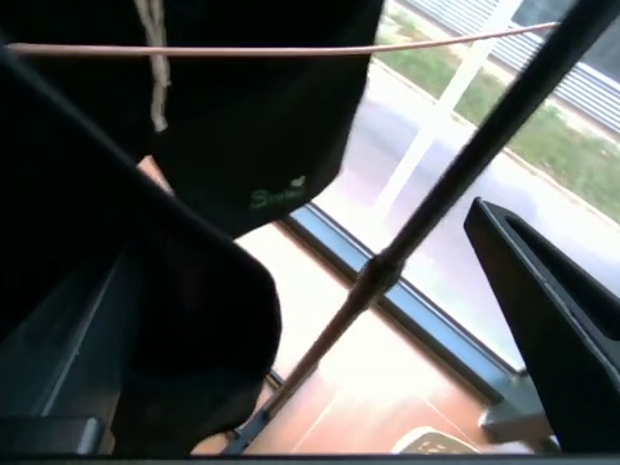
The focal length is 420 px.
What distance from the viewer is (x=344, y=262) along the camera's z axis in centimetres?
137.1

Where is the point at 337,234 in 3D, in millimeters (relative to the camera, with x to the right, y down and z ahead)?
(94, 7, 1423)

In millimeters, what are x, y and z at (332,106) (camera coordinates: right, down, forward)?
(30, -167, 561)

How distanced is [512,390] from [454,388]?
16.8 centimetres

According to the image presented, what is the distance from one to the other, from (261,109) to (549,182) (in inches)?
29.16

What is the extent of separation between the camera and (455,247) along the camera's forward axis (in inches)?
48.27

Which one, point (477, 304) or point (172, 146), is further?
point (477, 304)

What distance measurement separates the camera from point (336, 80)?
1.719 feet

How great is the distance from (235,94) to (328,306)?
0.95m

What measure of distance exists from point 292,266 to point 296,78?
3.060 feet

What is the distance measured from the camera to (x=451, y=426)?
1.24 metres

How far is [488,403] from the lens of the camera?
1301 millimetres

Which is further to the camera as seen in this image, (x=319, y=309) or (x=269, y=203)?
(x=319, y=309)

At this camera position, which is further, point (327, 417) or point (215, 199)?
point (327, 417)

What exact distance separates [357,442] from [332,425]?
76mm

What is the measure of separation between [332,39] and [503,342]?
1156 mm

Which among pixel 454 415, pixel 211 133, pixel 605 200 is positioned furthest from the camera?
pixel 454 415

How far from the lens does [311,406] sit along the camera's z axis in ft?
3.80

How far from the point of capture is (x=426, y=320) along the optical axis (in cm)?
134.9

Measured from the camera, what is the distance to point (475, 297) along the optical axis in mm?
1284

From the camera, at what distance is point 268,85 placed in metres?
0.48

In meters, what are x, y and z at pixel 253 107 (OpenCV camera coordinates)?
(-0.066, -0.148, 0.497)

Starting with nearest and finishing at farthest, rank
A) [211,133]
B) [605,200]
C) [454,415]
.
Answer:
[211,133]
[605,200]
[454,415]
